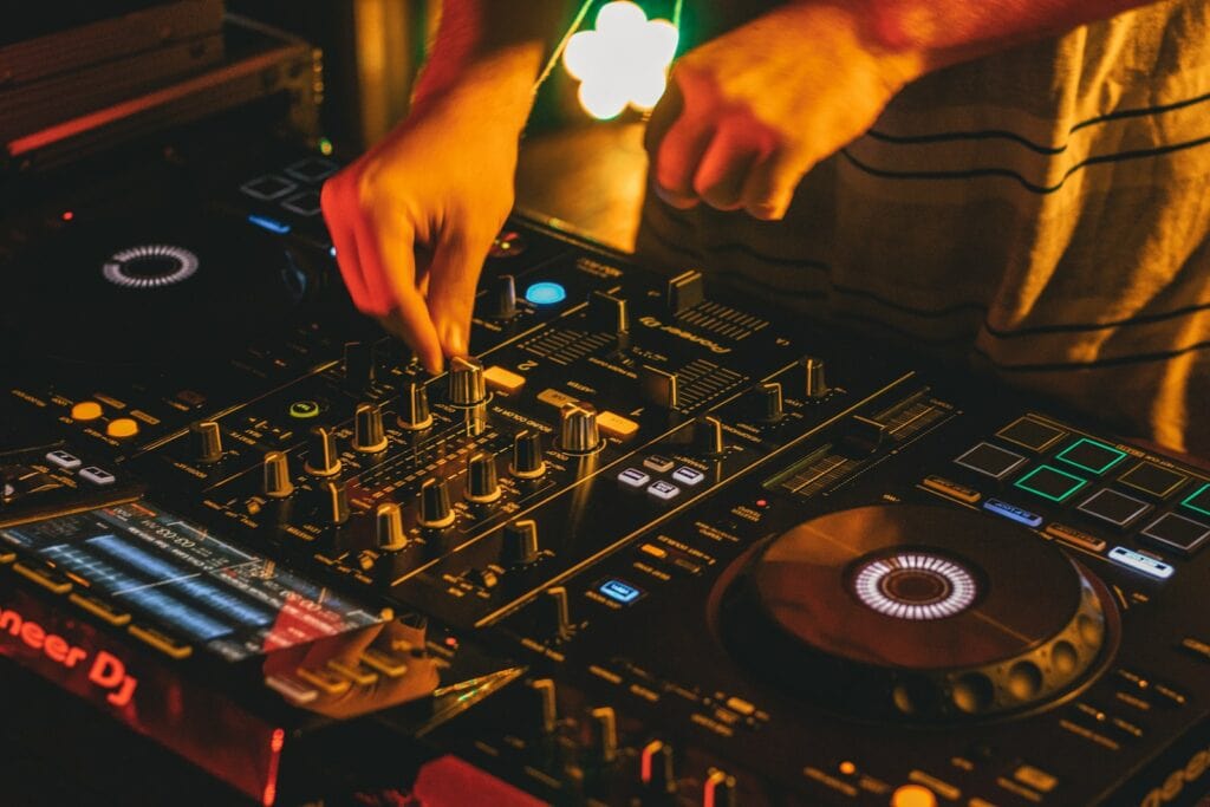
Query: Depth estimate for the illuminated white ring light located at (915, 566), please. Give it in centimeters. Answer in JSON.
Result: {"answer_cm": 132}
Query: Depth reading at the square button located at (1051, 483)? Give it in centimeters. Answer in JSON.
Result: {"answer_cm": 144}
Query: Tell me which of the spot at (825, 395) and the turntable platter located at (917, 614) sits nearer to the lens. Answer in JSON.
Result: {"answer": "turntable platter located at (917, 614)"}
